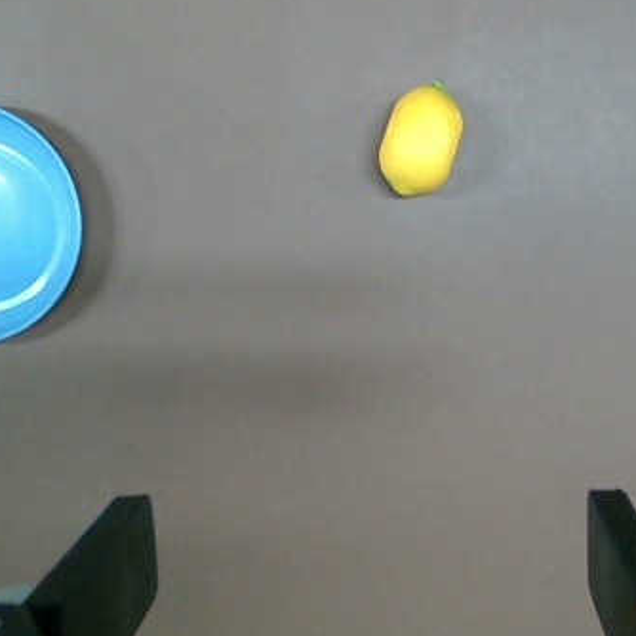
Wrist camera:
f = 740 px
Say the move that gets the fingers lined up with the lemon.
1.3 cm to the right, 8.0 cm up

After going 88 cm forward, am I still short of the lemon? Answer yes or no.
No

